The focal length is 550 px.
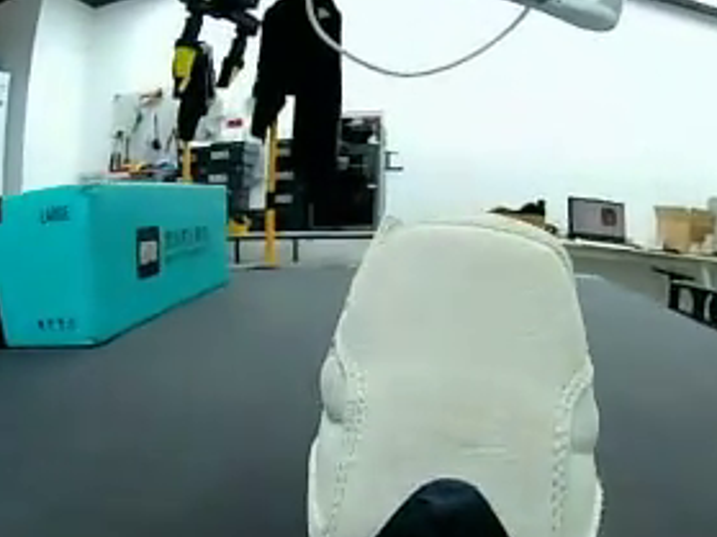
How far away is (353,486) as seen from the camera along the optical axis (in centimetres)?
10.7

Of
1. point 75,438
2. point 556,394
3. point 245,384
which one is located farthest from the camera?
point 245,384

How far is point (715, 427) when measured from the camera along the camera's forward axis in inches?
10.96

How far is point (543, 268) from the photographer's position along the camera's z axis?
111 millimetres

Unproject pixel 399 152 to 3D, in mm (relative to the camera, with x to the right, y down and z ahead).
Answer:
(229, -708, 3265)

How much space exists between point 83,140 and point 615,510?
410.9cm

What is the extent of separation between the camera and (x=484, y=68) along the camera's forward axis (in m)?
3.17

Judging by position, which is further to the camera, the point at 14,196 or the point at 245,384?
the point at 14,196

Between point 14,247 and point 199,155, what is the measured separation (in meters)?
2.59

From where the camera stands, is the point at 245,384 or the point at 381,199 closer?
the point at 245,384

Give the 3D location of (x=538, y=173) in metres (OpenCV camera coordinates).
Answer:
(1.072, -0.613, 3.185)

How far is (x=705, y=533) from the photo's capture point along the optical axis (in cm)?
17.3

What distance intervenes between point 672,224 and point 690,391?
2.97 metres

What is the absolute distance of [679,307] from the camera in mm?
2474

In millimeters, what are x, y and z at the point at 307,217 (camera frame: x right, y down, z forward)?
(-278, -279, 2908)

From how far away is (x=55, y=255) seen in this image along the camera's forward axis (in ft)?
1.57

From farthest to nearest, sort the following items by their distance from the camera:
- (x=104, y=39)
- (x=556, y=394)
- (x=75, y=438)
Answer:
(x=104, y=39) → (x=75, y=438) → (x=556, y=394)

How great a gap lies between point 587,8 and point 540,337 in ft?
2.60

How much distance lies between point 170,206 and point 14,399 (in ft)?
1.14

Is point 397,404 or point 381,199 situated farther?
point 381,199

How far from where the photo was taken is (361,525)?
10.3 centimetres

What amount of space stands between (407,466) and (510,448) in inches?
0.82

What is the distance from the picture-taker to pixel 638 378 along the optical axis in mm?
381
